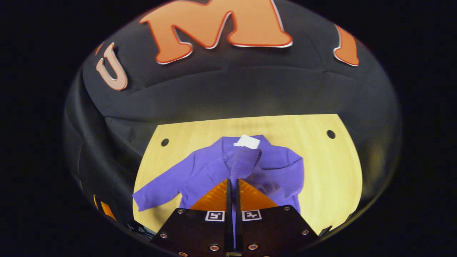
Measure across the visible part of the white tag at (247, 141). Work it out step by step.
Physical size ≈ 8.7 cm
Opposite edges: (238, 140), (259, 143)
Size in pixels = sqrt((259 - 238)^2 + (143 - 140)^2) = 21 px
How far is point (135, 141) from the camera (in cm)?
60.2
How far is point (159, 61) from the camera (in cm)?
22.6
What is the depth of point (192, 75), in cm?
29.5
